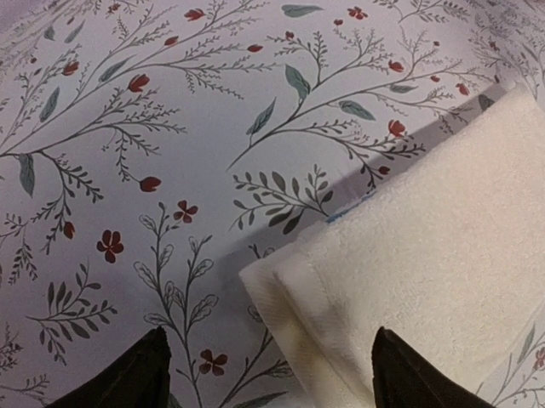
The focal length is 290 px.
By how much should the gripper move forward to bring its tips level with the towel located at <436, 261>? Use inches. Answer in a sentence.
The along-axis distance from the fingertips to the towel located at <436, 261> works out to 1.4 in.
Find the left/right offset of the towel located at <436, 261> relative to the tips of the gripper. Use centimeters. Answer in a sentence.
The left-right offset of the towel located at <436, 261> with respect to the end effector is 8.0 cm to the right.
